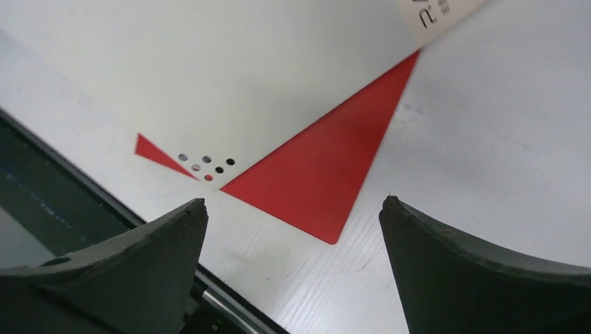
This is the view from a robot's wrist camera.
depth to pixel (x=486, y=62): 0.217 m
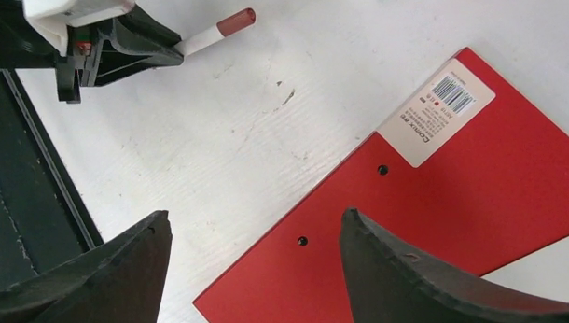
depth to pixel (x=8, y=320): 0.051 m
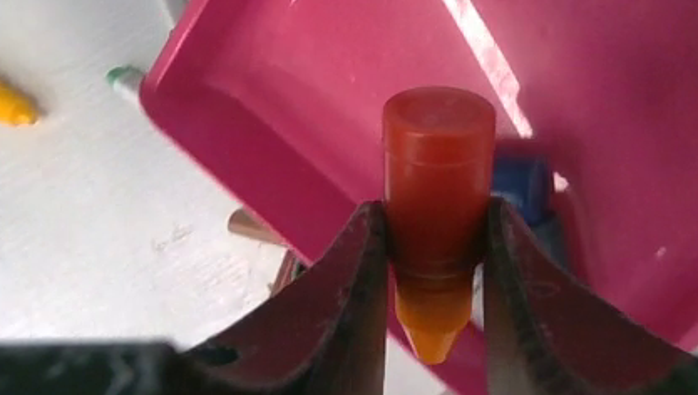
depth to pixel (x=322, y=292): 0.097 m
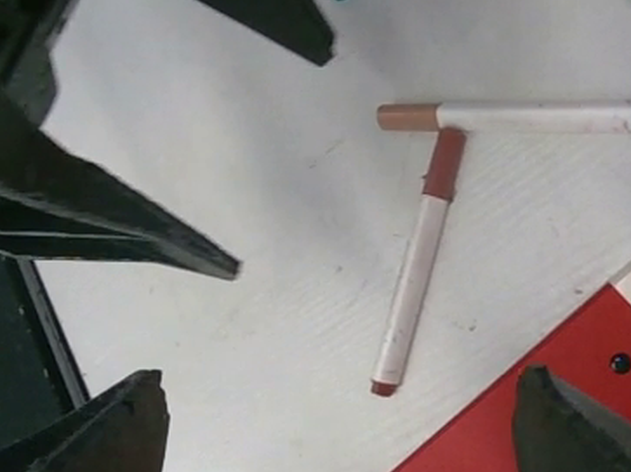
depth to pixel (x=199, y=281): 0.404 m
